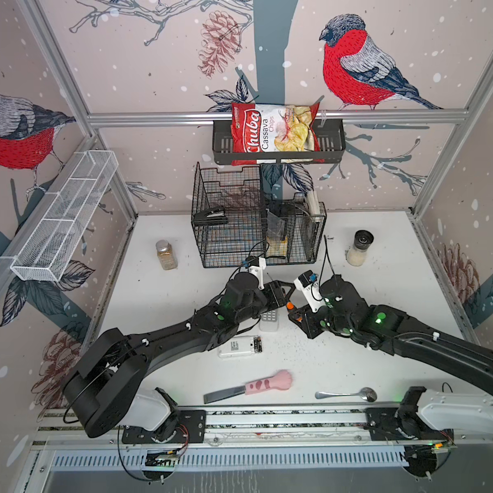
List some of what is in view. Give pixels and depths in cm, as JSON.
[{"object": "black lid shaker jar", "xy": [356, 256], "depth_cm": 102.9}, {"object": "pink handled knife", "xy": [280, 379], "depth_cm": 80.4}, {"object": "red cassava chips bag", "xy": [256, 128], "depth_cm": 87.9}, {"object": "black stapler in basket", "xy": [217, 217], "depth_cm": 90.9}, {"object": "brown spice jar", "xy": [167, 259], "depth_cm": 101.8}, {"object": "metal spoon", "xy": [368, 394], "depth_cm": 80.7}]
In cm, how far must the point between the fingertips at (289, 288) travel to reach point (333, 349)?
24.0
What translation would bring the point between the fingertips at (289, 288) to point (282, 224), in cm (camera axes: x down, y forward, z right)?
-18.3, 17.0, -0.7
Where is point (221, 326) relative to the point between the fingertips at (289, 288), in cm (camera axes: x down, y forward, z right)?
4.6, -19.5, -16.2
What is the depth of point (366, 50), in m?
0.84
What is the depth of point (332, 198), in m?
1.22
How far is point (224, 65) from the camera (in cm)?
86.3
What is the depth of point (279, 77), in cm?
89.1
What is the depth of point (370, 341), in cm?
55.4
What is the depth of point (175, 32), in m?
0.80
